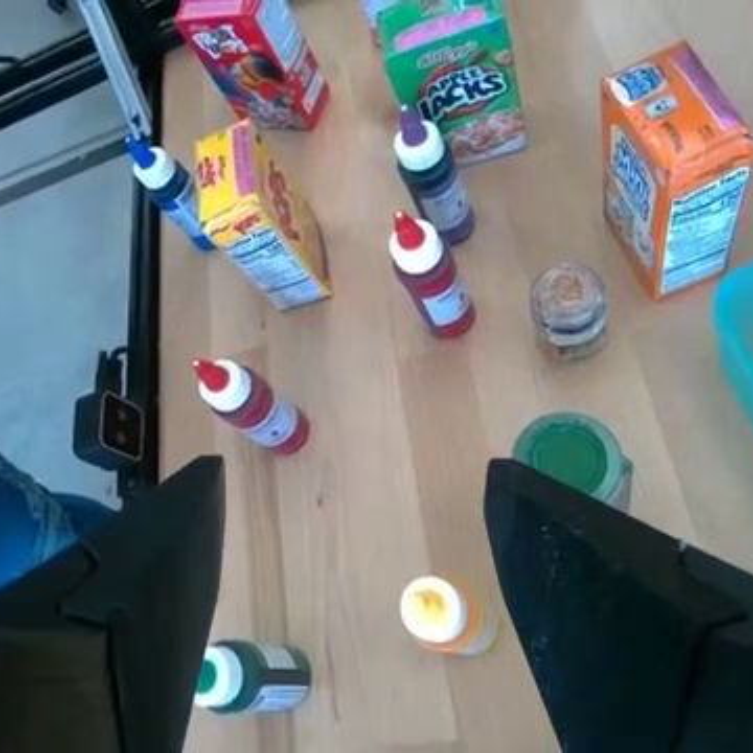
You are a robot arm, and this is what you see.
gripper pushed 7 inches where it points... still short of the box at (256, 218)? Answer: yep
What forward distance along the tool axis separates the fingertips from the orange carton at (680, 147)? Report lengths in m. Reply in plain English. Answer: For the fingertips to be even with the orange carton at (680, 147), the arm must advance 0.224 metres.
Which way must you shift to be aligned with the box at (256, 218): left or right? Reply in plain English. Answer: Relative to the gripper, the box at (256, 218) is on the left.
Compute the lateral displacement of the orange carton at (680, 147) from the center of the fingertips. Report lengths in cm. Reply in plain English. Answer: Laterally, the orange carton at (680, 147) lies away from the gripper tips by 16.1 centimetres right.
